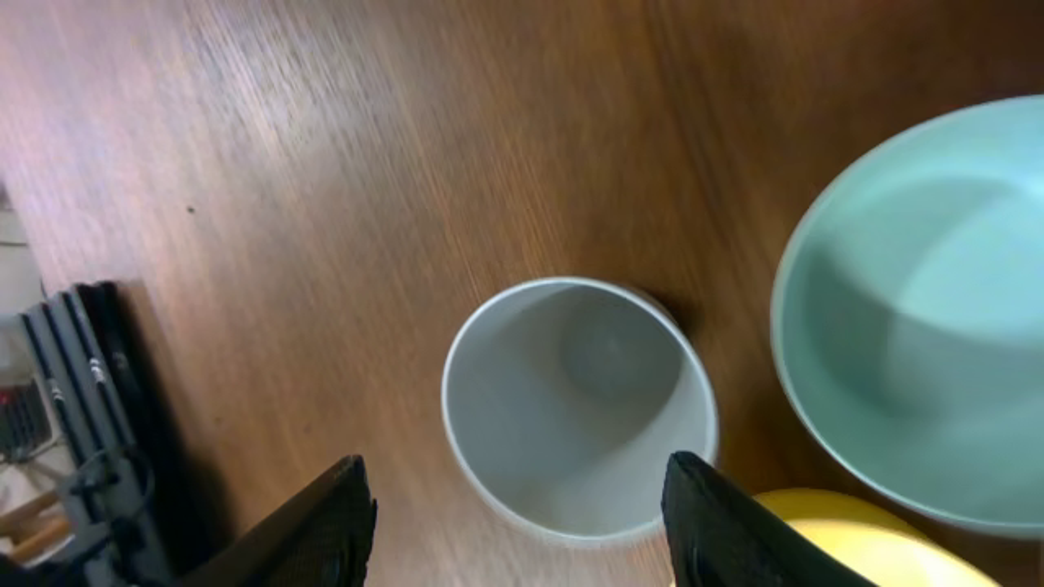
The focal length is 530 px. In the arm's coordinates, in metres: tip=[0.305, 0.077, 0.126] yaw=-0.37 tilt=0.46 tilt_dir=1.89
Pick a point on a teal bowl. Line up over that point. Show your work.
Teal bowl: at (914, 310)
Where the gripper would land: (617, 342)
Offset right in the picture ≈ 0.108 m
Offset up in the picture ≈ 0.018 m
Picture right, in the arm's axes = (cos(yaw), sin(yaw)) = (cos(-0.37), sin(-0.37)) = (0.932, -0.362)
Picture up, in the arm's axes = (-sin(yaw), cos(yaw)) = (0.362, 0.932)
Move = offset right · picture right + offset up · picture up = 0.108 · (0.932, -0.362) + 0.018 · (0.362, 0.932) = (0.107, -0.022) m
Target = tip + move = (0.305, 0.077) + (0.107, -0.022) = (0.412, 0.055) m
Distance to move = √(0.107² + (-0.022)²) = 0.109 m
Lined up to begin with (within 0.02 m)? 0.109 ≥ 0.02, so no
